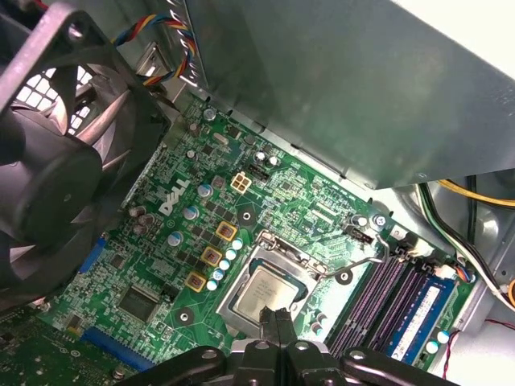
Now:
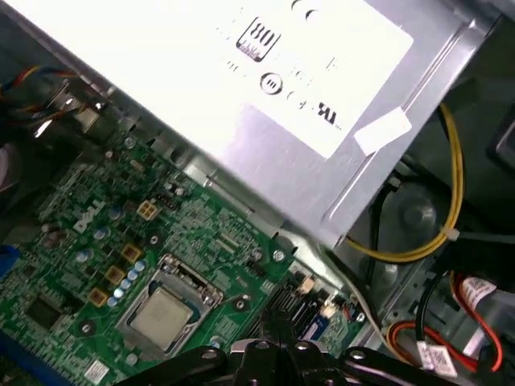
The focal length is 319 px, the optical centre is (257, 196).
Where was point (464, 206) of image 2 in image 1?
out of view
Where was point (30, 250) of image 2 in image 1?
[115, 239]
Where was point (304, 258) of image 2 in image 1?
[403, 222]
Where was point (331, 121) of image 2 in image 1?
out of view
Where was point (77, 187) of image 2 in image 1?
[158, 167]
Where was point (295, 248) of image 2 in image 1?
[391, 212]
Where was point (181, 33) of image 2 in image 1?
out of view
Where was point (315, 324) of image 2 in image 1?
[432, 288]
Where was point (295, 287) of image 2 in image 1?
[407, 250]
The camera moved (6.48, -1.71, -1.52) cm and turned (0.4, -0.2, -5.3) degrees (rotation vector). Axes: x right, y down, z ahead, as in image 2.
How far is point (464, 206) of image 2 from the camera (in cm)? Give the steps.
Same point in image 1: out of view, so can't triangulate
Estimated depth ≈ 23.9 cm
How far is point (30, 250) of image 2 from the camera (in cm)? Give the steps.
Same point in image 1: (115, 239)
Lens distortion: small
Without the rotation = (115, 239) rotated by (-0.4, 0.2, 5.3) degrees = (113, 228)
Parallax in x = 113 - 30 = 83 px
Pixels from centre = 113 - 257 = -144 px
Depth = (focal length × move right - pixels from centre × move ahead) / parallax = (319 × 6.48 - (-144) × (-1.52)) / 83 = (2067.12 - 218.88) / 83 = 1848.24 / 83 = 22.3 cm
